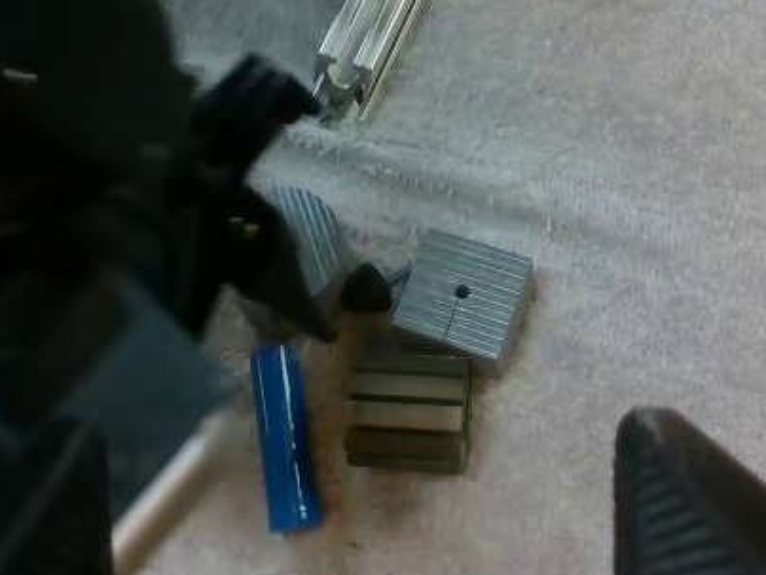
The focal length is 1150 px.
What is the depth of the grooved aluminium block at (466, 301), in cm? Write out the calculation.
Actual span ≈ 4.1 cm
Edge pixels: (409, 281), (521, 321)
Apparent span = √((521 - 409)² + (321 - 281)²) = 119 px
Depth = focal length × actual span / apparent span = 1150 × 4.1 / 119 = 39.6 cm
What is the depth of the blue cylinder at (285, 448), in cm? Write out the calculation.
Actual span ≈ 6.5 cm
Edge pixels: (273, 345), (296, 529)
Apparent span = √((296 - 273)² + (529 - 345)²) = 185 px
Depth = focal length × actual span / apparent span = 1150 × 6.5 / 185 = 40.4 cm
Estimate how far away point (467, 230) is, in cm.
44.4
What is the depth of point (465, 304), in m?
0.403
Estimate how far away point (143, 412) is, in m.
0.247
